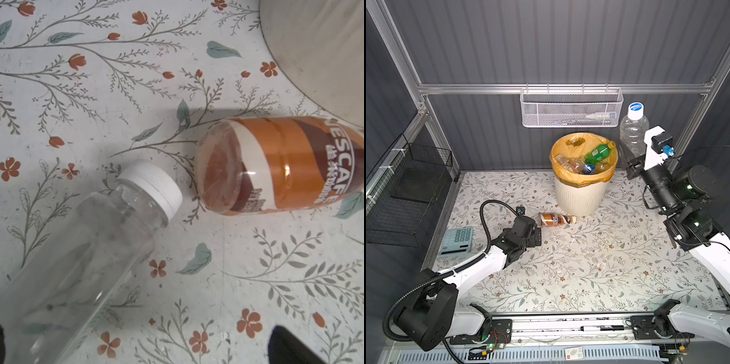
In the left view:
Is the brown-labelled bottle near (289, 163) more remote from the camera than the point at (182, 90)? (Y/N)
N

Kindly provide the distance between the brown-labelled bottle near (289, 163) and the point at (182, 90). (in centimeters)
11.4

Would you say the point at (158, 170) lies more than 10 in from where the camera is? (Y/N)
N

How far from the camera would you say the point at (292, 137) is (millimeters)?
166

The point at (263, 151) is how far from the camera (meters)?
0.155

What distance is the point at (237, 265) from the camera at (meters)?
0.195

